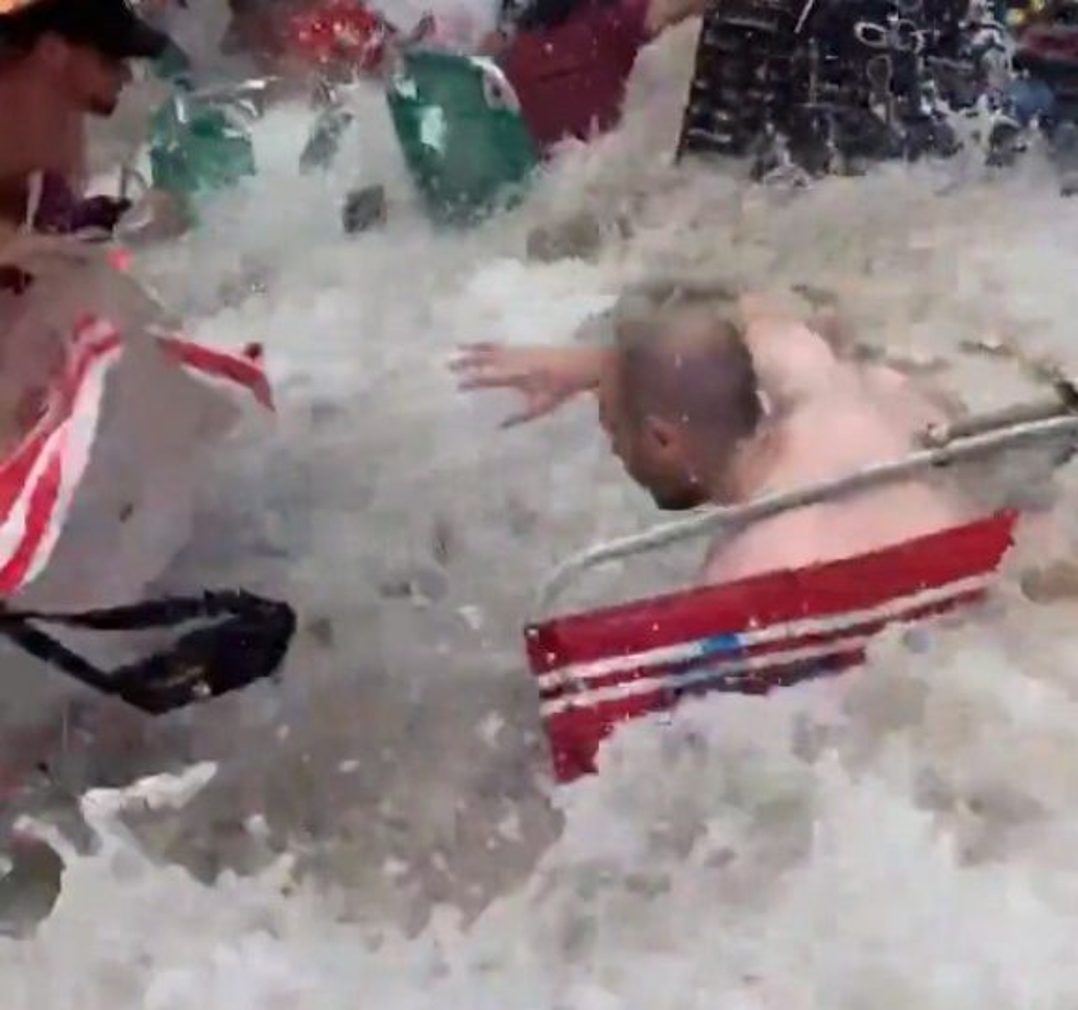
Could you estimate how far the shirtless man at (742, 425) is from the camera in feet? Return JSON.
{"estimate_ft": 11.1}
How much distance lies between point (107, 346) and the shirtless man at (742, 425), point to point in feet? Return JSON.
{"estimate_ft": 2.5}
Now find how far point (815, 552) is from point (231, 575). Use feet. Return JSON.
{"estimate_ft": 2.3}
